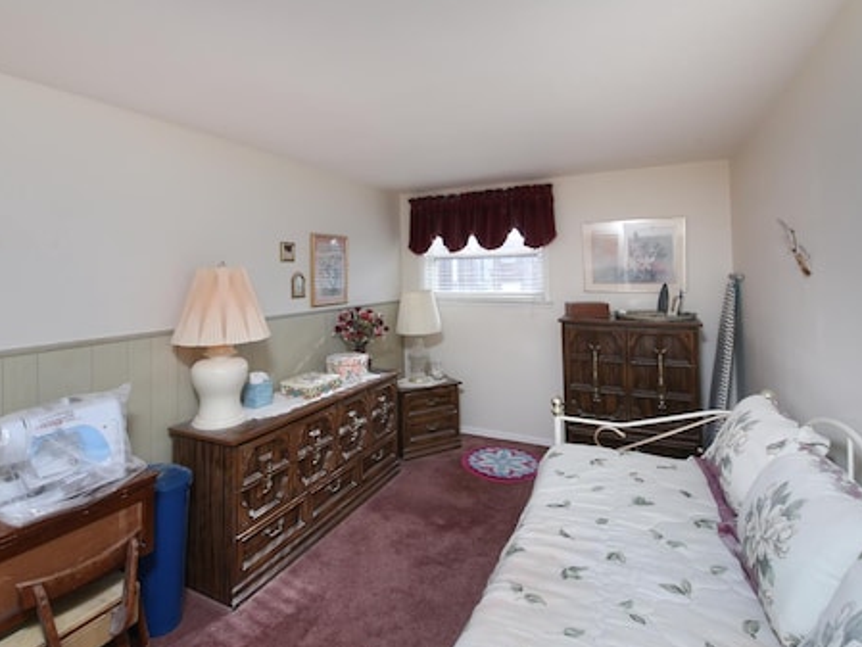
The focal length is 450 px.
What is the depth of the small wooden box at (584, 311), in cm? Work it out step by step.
Endpoints: (564, 310), (611, 310)
Actual span: about 36.9 cm
Span in pixels = 611 - 564 = 47 px
Depth = focal length * actual span / span in pixels = 450 * 36.9 / 47 = 353.3 cm
